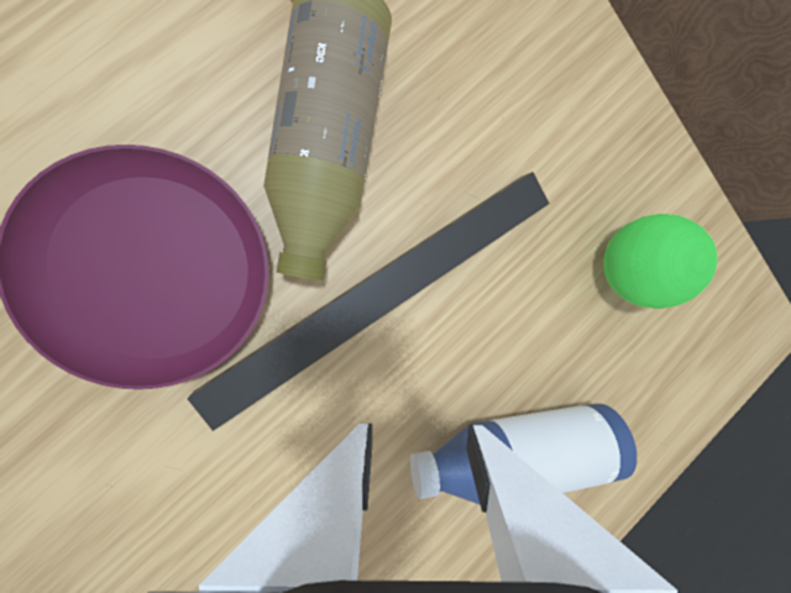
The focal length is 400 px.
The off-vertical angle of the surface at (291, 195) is 52 deg.
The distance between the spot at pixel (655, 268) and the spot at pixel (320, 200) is 23.3cm.
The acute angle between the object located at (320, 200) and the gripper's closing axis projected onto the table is 81 deg.
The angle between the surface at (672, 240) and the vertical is 52 deg.
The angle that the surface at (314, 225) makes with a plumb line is 60 deg.
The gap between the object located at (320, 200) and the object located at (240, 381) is 2.0cm.
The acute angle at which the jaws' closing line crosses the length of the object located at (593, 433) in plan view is 5 deg.
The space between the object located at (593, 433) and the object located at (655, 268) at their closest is 8.3cm.
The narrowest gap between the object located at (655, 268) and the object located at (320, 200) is 19.6cm.
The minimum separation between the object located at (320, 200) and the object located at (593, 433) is 14.1cm.
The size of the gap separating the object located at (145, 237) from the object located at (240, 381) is 0.8cm.
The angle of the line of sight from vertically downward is 14 deg.
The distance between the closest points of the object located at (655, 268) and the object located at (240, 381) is 5.8cm.
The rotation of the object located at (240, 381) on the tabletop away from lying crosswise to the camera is 33 deg.
